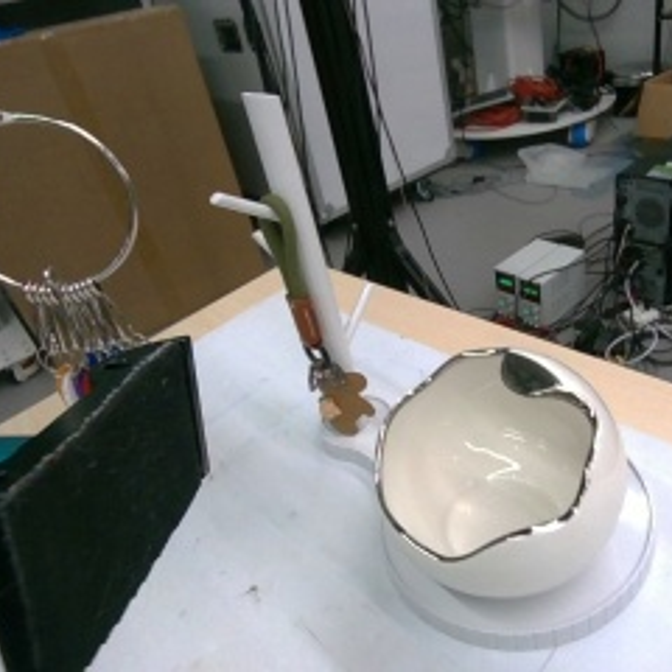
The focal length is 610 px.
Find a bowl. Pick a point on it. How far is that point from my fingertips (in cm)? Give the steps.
Where the fingertips would meet: at (474, 370), depth: about 11.2 cm
Bowl: at (502, 460), depth: about 38.4 cm
Forward = object depth - fingertip depth = 38.4 - 11.2 = 27.2 cm
Right of the fingertips: about 3.9 cm
Down from the fingertips: about 7.3 cm
Total distance = sqrt(forward^2 + right^2 + down^2) = sqrt(27.2^2 + 3.9^2 + 7.3^2) = 28.4 cm
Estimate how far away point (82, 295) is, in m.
0.305
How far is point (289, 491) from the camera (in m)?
0.436
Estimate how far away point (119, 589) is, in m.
0.070
